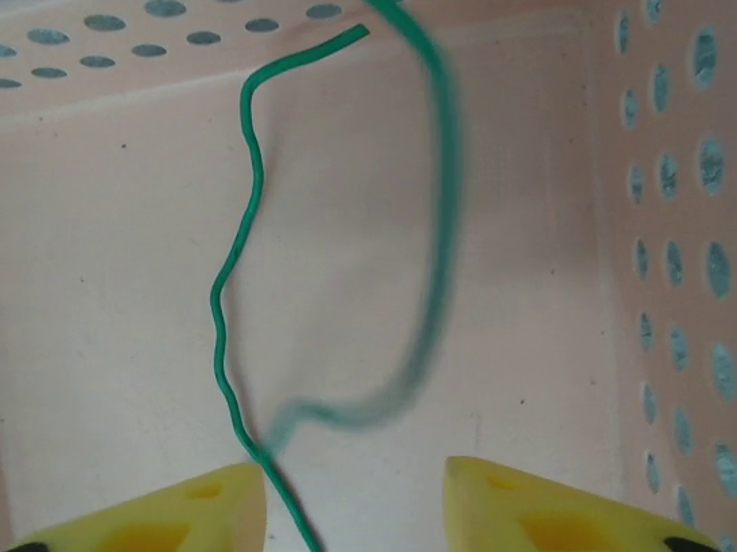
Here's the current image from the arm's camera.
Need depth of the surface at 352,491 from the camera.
Approx. 149 millimeters.
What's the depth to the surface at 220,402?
Approx. 153 millimeters.
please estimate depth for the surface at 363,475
Approx. 148 millimeters.
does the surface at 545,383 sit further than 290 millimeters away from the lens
Nope.
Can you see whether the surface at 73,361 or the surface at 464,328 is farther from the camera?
The surface at 73,361.
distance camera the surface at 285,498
Approx. 151 millimeters.
